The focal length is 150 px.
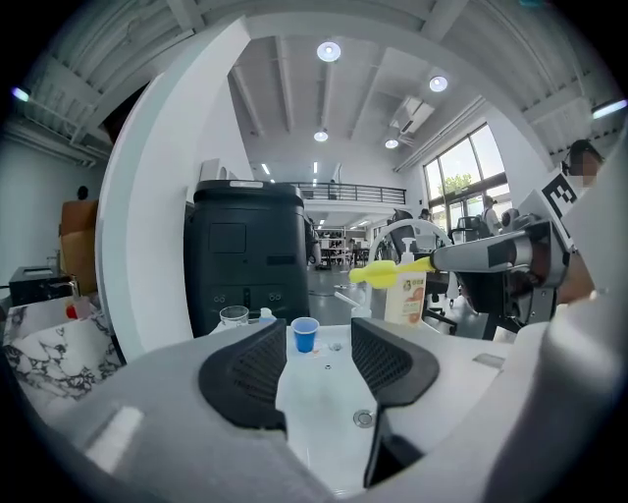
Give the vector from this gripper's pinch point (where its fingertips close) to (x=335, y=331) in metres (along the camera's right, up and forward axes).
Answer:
(0.049, -0.218, 0.317)

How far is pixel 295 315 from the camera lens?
63.8 cm

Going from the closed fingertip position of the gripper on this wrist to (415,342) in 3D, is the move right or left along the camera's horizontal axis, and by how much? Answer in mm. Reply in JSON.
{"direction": "right", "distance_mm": 37}

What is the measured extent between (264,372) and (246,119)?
6.254 m

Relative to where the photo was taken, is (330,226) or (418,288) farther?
(330,226)

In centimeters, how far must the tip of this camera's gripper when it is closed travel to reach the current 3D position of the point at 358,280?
7.9

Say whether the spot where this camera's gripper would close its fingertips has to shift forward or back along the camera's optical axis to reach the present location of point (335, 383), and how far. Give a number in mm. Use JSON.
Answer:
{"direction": "forward", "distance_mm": 149}

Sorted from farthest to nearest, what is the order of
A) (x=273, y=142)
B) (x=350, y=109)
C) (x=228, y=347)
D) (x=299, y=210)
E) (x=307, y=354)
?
(x=273, y=142), (x=350, y=109), (x=299, y=210), (x=307, y=354), (x=228, y=347)

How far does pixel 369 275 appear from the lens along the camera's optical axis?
0.167 metres

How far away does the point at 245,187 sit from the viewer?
1.686 ft

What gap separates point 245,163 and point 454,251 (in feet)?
11.606

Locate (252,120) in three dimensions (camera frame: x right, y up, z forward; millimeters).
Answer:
(-2152, 4197, 3866)

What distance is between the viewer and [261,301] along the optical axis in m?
0.583

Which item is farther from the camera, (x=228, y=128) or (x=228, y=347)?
(x=228, y=128)

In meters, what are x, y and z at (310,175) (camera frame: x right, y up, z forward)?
(-0.257, 2.833, 5.663)

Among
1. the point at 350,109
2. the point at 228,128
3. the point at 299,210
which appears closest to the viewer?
the point at 299,210

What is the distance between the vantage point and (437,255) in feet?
0.440

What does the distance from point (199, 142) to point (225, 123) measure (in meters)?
0.846

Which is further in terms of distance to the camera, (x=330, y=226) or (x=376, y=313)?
(x=330, y=226)

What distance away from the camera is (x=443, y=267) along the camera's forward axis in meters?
0.127

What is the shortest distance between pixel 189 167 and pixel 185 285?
1563mm

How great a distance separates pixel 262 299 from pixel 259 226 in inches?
12.03

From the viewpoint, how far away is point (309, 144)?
5075 mm

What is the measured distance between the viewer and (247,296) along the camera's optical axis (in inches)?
22.24

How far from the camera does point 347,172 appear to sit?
5597mm

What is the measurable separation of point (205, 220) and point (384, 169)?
6.857m

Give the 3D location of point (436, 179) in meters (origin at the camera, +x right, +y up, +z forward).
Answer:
(4.598, 2.558, 4.541)
